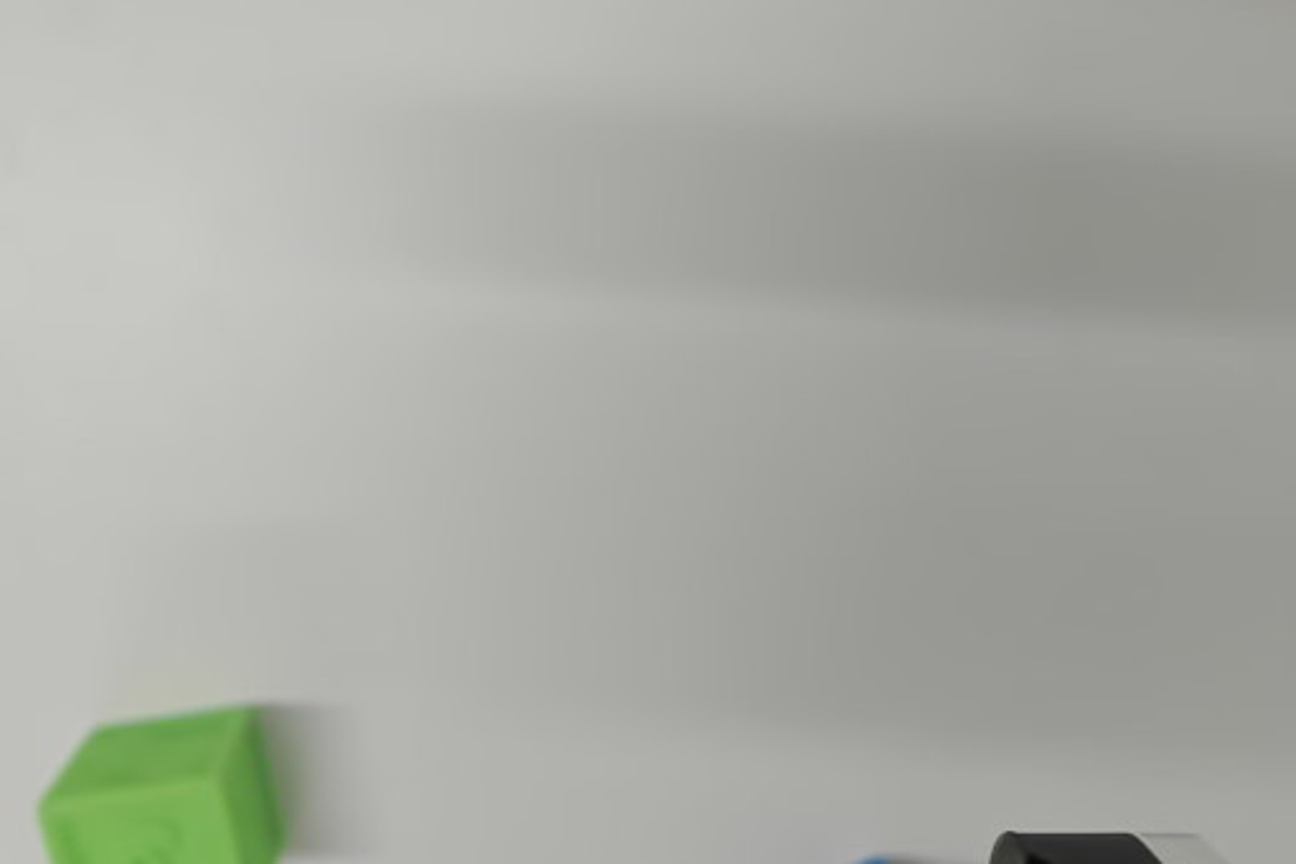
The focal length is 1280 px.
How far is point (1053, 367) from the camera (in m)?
0.390
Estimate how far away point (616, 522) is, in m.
0.405
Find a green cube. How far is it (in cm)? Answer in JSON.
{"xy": [163, 832], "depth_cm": 37.9}
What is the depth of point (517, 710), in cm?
42.3
